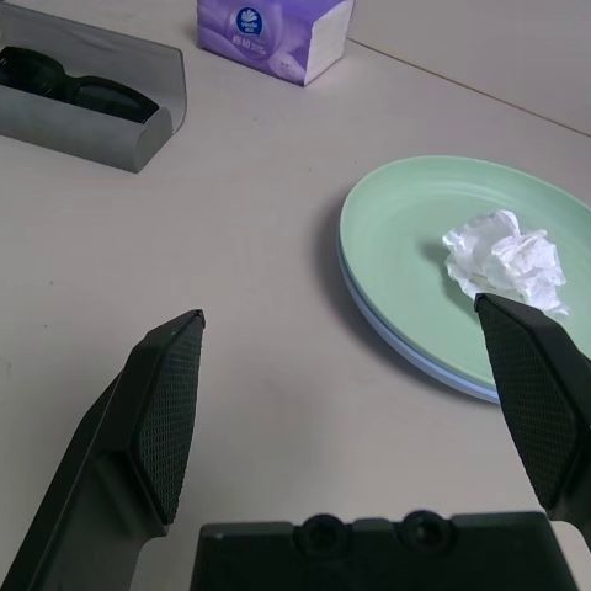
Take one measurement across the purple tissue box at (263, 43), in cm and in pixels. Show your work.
True size ≈ 14.4 cm
Edges: (200, 43), (344, 43)
Apparent size = 344 − 200 = 144 px
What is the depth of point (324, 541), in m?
0.061
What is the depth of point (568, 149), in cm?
47.0
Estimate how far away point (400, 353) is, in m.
0.252
